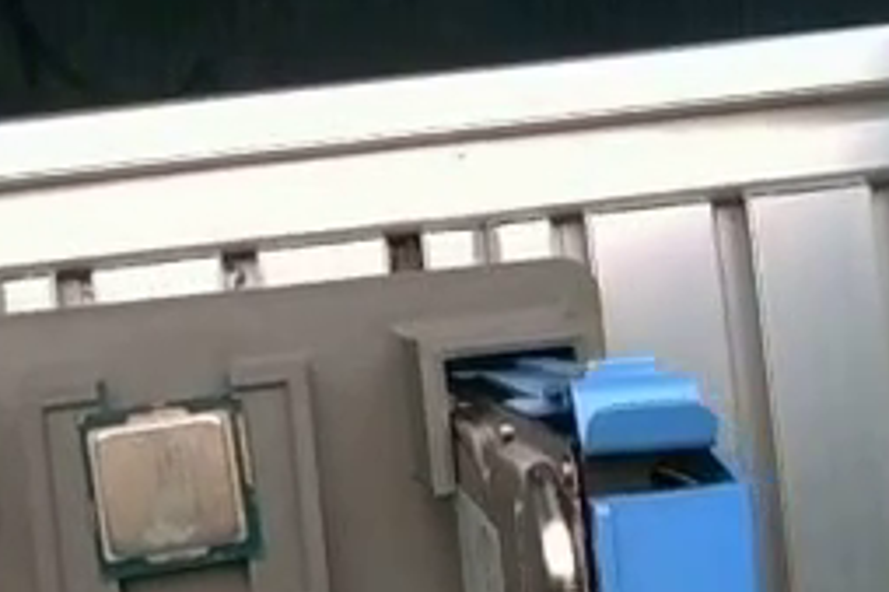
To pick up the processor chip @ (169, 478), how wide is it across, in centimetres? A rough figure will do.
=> Approximately 3 centimetres.
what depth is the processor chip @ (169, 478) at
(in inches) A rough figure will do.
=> Around 12 inches.
